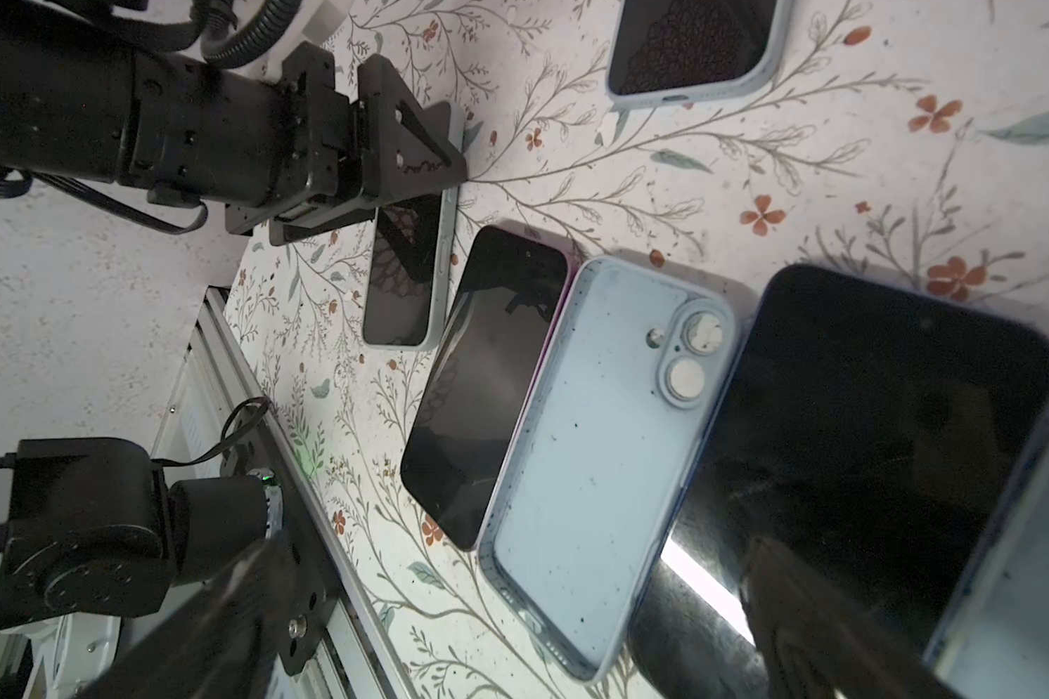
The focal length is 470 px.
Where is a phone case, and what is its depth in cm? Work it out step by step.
Location: (607, 444)
Endpoints: (532, 632), (670, 277)
Size in the image = √((670 − 532)² + (632 − 277)²) = 381 px
Actual size ≈ 15.2 cm
Depth = focal length × actual size / size in the image = 470 × 15.2 / 381 = 18.8 cm
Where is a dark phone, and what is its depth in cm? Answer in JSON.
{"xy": [888, 391], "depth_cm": 13.6}
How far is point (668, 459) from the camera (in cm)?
17.9
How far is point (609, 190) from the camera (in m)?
0.22
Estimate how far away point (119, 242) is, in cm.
49.1
